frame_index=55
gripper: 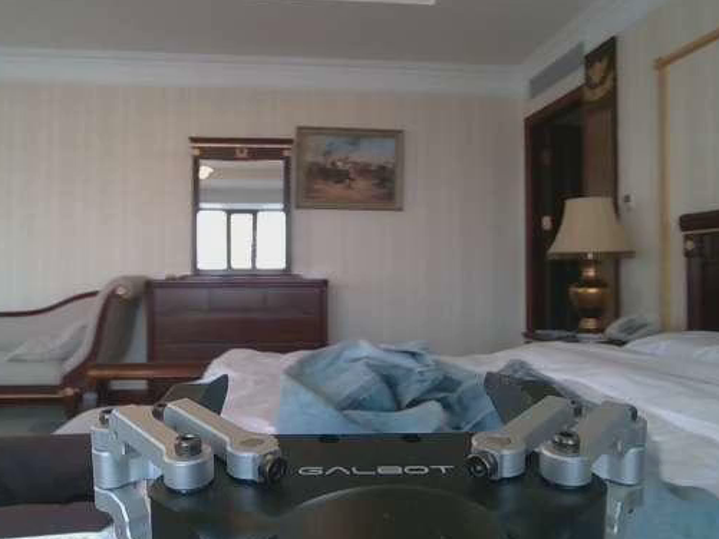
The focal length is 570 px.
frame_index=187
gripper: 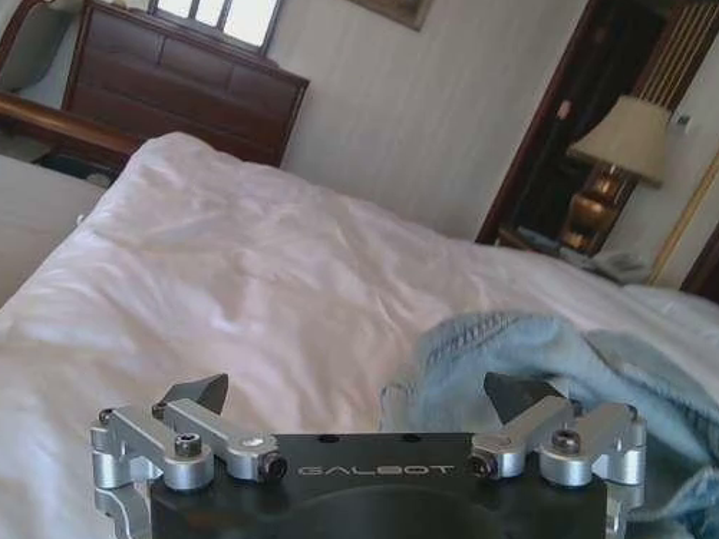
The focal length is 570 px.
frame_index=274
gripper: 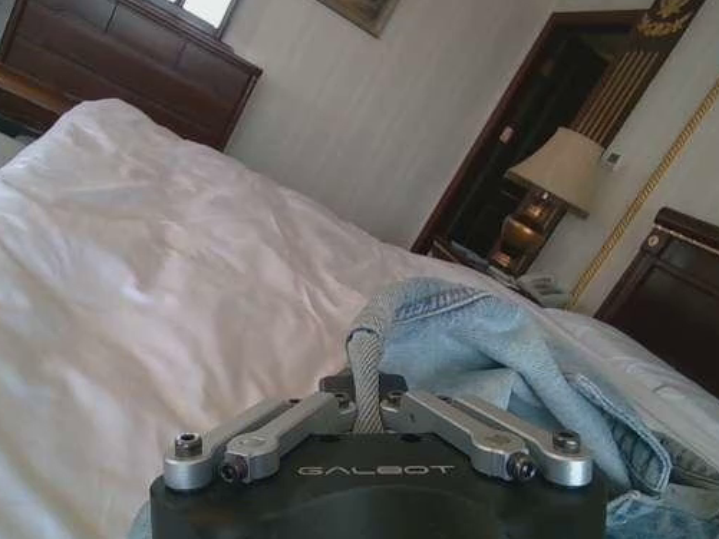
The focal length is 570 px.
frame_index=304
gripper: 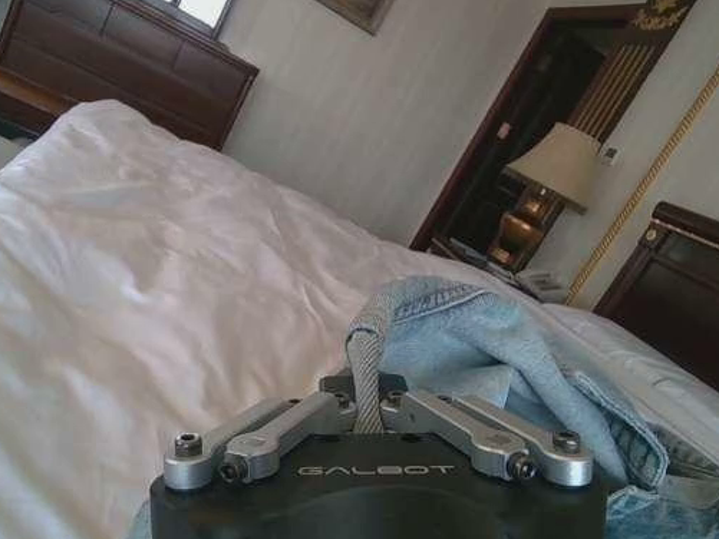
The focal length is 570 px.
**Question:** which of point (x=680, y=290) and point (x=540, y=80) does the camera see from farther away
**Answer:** point (x=540, y=80)

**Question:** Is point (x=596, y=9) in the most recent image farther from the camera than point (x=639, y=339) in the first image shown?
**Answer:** yes

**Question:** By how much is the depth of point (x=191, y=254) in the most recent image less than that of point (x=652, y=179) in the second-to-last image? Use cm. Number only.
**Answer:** 173

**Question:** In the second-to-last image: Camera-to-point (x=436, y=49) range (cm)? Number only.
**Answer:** 361

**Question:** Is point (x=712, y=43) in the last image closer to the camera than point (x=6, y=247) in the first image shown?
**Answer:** yes

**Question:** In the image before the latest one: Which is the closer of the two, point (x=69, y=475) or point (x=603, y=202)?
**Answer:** point (x=69, y=475)

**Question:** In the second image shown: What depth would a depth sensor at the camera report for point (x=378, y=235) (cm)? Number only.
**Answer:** 139

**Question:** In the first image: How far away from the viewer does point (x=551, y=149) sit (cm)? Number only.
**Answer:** 428

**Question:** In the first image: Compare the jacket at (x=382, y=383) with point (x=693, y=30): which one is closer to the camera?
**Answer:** jacket at (x=382, y=383)

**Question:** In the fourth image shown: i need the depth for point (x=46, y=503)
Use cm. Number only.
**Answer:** 31

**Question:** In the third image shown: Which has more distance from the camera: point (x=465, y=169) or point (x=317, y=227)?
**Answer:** point (x=465, y=169)

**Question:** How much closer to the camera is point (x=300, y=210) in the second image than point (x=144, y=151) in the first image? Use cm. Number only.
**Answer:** 267

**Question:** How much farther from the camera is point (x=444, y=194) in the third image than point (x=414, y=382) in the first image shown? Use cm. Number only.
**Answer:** 323

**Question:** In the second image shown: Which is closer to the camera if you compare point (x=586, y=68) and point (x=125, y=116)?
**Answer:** point (x=125, y=116)

